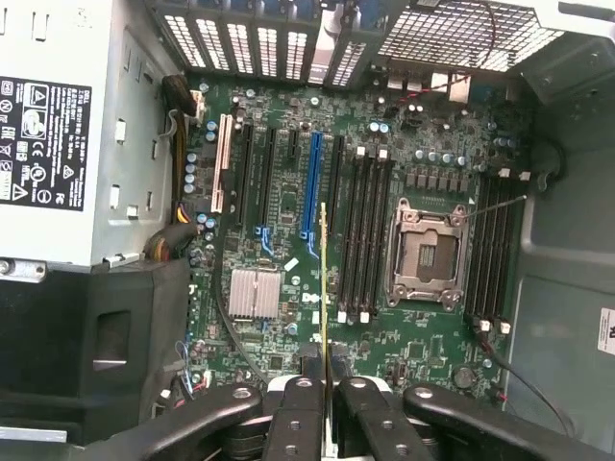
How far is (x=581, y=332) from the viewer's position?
288mm

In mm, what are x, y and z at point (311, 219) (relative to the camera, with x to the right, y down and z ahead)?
(5, -14, 345)

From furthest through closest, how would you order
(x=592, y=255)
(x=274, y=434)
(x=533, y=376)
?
1. (x=533, y=376)
2. (x=592, y=255)
3. (x=274, y=434)

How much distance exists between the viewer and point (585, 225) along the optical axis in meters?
0.298

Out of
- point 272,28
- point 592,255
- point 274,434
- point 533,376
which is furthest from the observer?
point 533,376

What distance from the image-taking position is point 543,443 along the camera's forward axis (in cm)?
7.9

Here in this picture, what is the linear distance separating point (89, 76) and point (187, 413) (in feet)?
0.605

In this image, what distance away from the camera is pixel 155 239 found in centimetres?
27.8

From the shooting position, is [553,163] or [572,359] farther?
[553,163]

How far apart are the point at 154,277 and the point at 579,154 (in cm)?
34.2

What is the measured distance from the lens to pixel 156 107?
27.8 cm

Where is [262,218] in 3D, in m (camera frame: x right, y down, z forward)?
(-0.039, -0.015, 0.343)

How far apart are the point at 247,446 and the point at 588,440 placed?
0.301 metres

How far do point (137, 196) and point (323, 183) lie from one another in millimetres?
163

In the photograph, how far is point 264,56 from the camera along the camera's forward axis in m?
0.295

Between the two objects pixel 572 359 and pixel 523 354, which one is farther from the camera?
pixel 523 354

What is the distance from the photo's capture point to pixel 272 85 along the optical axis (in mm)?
346

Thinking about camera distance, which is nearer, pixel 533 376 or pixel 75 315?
pixel 75 315

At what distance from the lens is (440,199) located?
36.2 cm

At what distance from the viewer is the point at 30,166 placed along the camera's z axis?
0.636 feet

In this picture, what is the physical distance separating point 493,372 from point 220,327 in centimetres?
27.2

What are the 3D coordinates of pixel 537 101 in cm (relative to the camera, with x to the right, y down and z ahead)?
(22.2, -12.9, 35.9)

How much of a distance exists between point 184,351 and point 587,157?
0.344m
